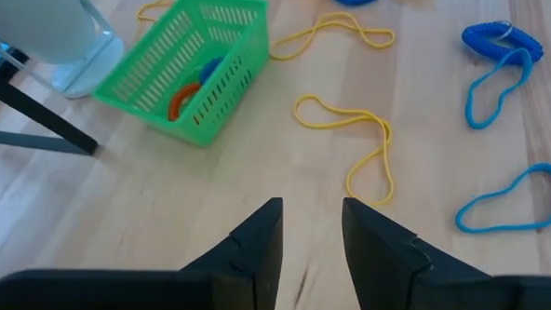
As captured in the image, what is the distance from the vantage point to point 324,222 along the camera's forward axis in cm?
21.9

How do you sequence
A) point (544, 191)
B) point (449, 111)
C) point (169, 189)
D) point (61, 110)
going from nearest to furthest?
point (544, 191) → point (449, 111) → point (169, 189) → point (61, 110)

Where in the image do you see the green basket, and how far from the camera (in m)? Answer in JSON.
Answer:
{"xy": [189, 68], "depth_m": 0.345}

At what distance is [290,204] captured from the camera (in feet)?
0.766

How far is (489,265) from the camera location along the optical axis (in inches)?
7.02

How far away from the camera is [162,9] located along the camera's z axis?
439 millimetres

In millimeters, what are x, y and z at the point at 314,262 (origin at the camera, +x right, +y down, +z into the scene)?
(27, 75, 206)

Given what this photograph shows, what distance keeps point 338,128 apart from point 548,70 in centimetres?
17.3

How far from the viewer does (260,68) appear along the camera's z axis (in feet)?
1.030

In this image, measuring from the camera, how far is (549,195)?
0.189 m

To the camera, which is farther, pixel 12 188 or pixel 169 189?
pixel 12 188

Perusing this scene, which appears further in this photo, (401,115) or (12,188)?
(12,188)

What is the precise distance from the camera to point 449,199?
0.204 meters

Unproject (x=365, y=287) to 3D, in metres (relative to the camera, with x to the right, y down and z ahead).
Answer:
(0.025, 0.037, 0.082)

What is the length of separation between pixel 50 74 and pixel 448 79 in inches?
18.88

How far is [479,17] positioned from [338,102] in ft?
0.528

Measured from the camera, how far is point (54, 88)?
382mm

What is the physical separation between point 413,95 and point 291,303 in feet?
0.634
